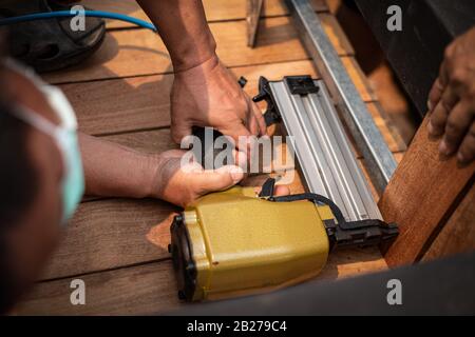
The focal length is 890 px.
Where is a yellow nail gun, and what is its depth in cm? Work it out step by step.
Pixel: (272, 221)
Opposite edges: (192, 299), (346, 139)
Apparent size = √((346 − 192)² + (299 − 139)²) = 222 px
Actual size ≈ 29.0 cm
Distance from the camera = focal length × actual size / apparent size = 890 × 29.0 / 222 = 116.3 cm
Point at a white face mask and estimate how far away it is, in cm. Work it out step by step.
Pixel: (58, 136)
Opposite edges: (10, 60), (79, 201)
Apparent size = √((79 − 10)² + (201 − 60)²) = 157 px
Actual size ≈ 14.0 cm
Distance from the camera = focal length × actual size / apparent size = 890 × 14.0 / 157 = 79.4 cm
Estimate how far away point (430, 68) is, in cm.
117.1
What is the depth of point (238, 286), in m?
1.14
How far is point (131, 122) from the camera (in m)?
1.38
